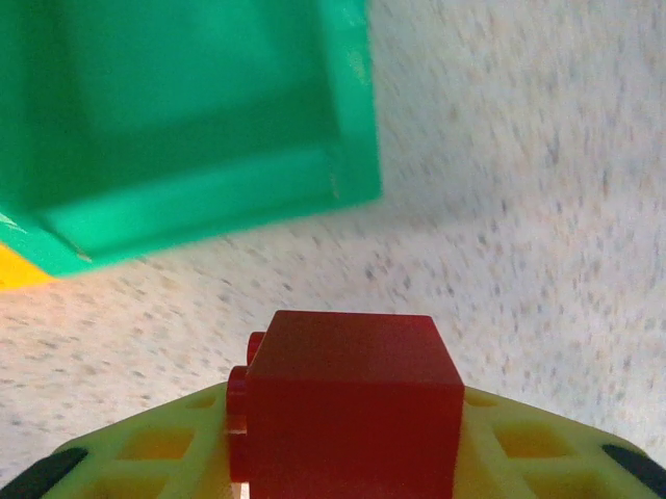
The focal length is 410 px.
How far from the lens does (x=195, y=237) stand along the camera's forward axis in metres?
0.15

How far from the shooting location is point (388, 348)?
0.09m

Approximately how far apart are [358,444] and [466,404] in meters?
0.02

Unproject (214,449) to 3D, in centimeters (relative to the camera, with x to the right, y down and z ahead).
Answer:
(-1.9, 3.1, 6.4)

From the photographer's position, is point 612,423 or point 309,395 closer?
point 309,395

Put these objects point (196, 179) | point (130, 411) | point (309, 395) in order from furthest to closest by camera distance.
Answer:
point (130, 411), point (196, 179), point (309, 395)

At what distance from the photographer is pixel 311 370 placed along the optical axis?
7.5 cm

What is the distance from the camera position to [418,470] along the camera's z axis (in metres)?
0.07

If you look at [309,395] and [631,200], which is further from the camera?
[631,200]

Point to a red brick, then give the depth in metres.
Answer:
(349, 400), 0.072 metres

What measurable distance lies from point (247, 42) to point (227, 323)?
0.12 meters

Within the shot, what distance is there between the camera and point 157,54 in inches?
6.49

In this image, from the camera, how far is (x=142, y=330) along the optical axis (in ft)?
0.58

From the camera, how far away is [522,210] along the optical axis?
0.17 meters

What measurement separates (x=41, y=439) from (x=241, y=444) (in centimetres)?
16.8

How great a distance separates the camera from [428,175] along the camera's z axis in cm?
16.6

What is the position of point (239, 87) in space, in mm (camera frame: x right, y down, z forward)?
(-38, -67, 164)

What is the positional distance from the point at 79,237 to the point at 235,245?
5.7cm
